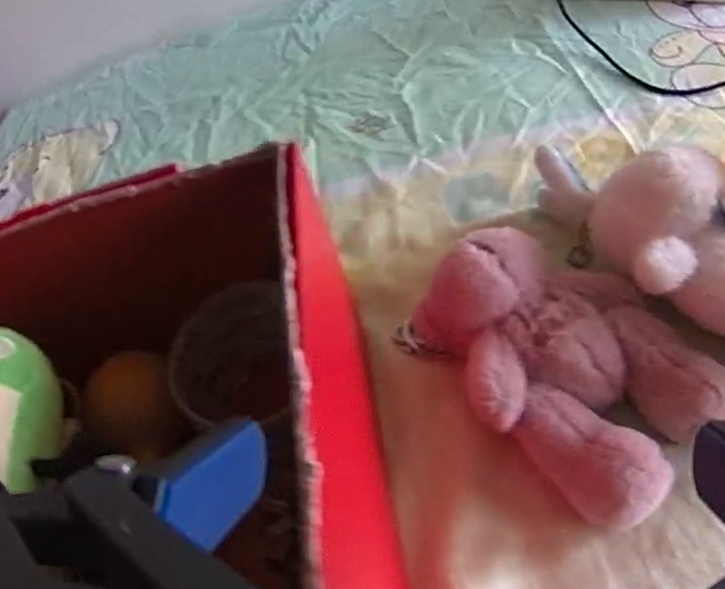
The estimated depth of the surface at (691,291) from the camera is eleven inches.
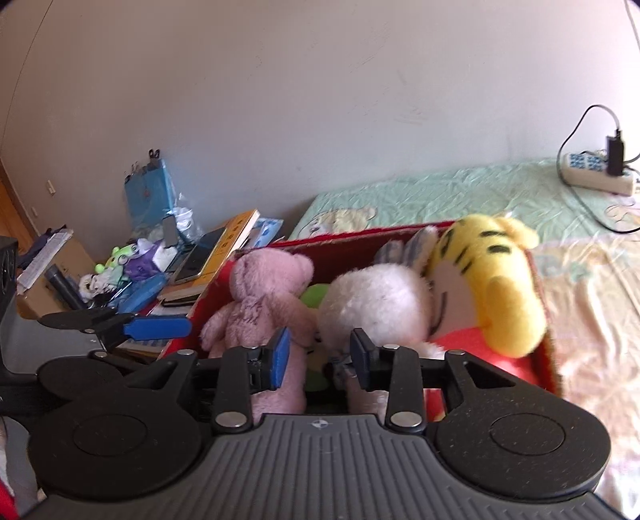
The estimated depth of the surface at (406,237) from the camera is ten inches.
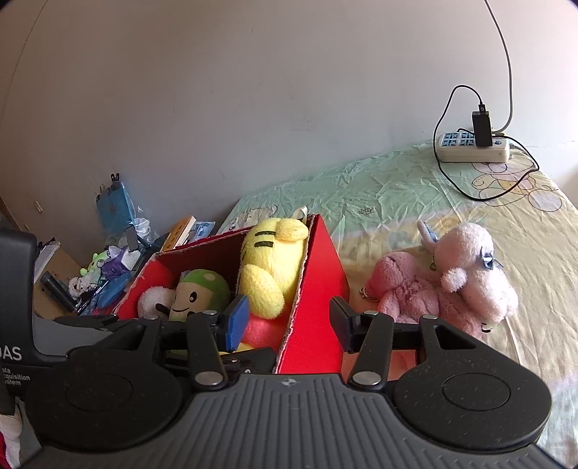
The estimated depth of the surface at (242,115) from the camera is twenty-six inches.
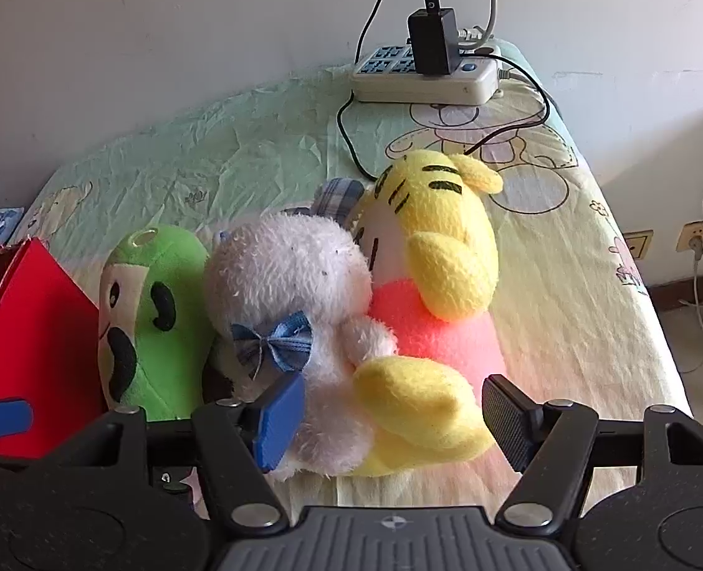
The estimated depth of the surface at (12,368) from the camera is nine inches.
